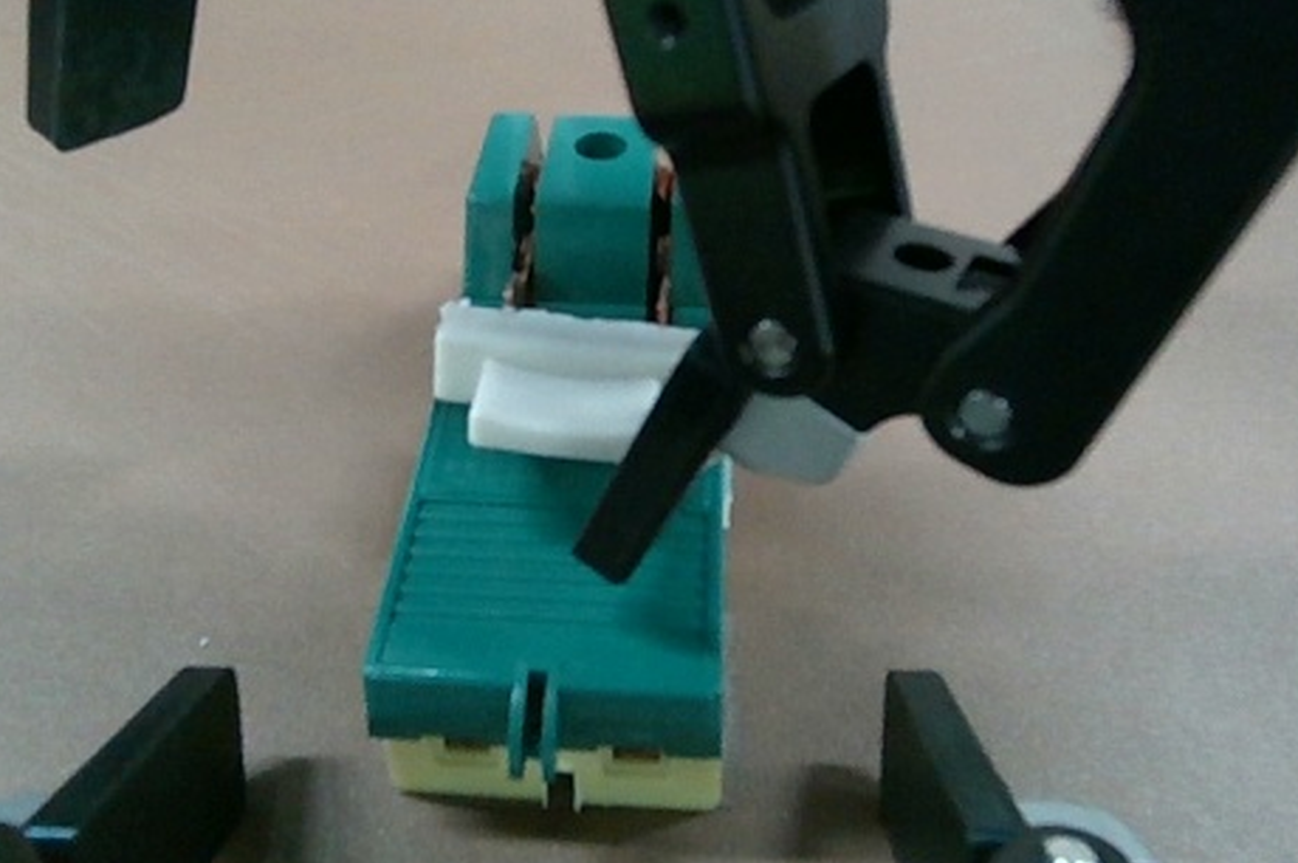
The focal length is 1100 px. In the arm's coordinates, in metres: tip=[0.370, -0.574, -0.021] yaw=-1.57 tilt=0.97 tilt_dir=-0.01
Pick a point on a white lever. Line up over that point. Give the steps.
White lever: at (551, 382)
Spot straight below the gripper: (558, 732)
Error right in the picture ≈ 0.001 m
Error up in the picture ≈ 0.019 m
Picture right, in the arm's axes = (cos(yaw), sin(yaw)) = (cos(-1.57), sin(-1.57)) = (0.001, -1.000)
Picture up, in the arm's axes = (-sin(yaw), cos(yaw)) = (1.000, 0.001)
Move = error right × picture right + error up × picture up = 0.001 × (0.001, -1.000) + 0.019 × (1.000, 0.001) = (0.019, -0.001) m
Target = tip + move = (0.370, -0.574) + (0.019, -0.001) = (0.389, -0.575) m
Length of the move = √(0.019² + (-0.001)²) = 0.019 m
Lined up before the move (within 0.02 m)? 0.019 < 0.02, so yes
